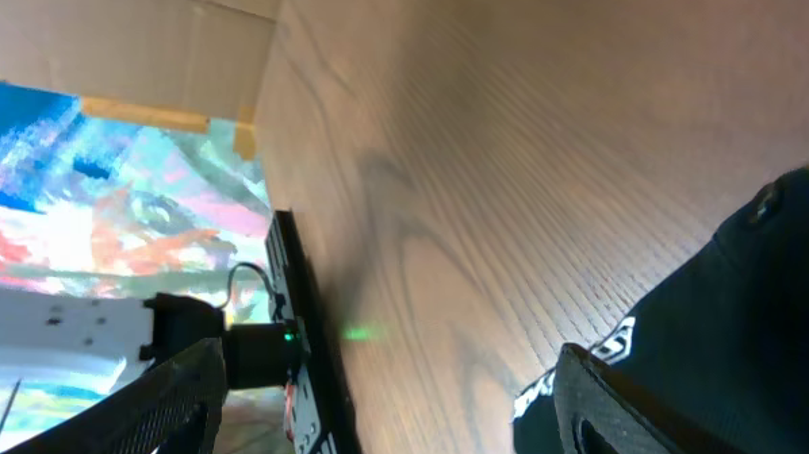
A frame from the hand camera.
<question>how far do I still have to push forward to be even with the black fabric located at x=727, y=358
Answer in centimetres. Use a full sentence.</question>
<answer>The gripper's remaining advance to be level with the black fabric is 1.7 centimeters.</answer>
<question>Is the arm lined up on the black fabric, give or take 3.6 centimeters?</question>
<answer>no</answer>
